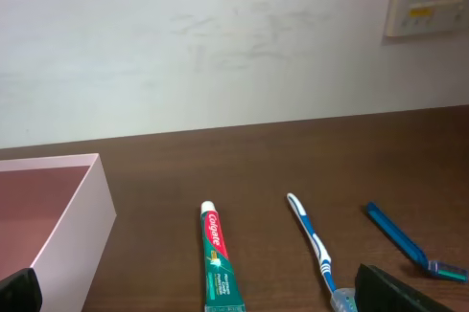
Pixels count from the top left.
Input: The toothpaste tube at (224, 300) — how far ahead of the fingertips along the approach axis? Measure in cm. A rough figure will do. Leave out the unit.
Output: 13
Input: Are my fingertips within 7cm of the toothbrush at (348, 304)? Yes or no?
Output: yes
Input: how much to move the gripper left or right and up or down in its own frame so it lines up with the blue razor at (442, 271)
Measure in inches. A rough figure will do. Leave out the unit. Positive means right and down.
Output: (9, 5)
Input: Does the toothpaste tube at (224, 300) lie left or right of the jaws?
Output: right
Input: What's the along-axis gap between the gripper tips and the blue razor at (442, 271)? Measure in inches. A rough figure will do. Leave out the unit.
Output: 5
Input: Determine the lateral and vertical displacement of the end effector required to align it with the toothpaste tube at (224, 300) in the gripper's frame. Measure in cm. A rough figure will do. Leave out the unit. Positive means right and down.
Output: (3, 14)
